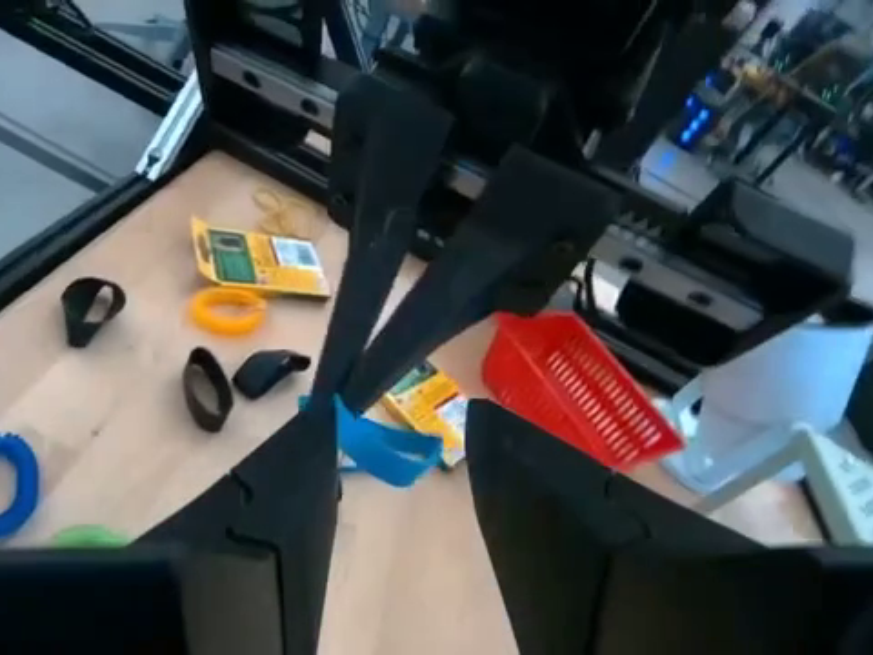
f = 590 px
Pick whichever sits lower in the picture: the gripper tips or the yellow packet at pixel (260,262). the gripper tips
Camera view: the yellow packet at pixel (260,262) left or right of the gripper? left
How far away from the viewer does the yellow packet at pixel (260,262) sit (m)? 0.484 m
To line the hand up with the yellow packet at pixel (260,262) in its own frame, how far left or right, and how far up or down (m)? 0.087 m left, 0.066 m down
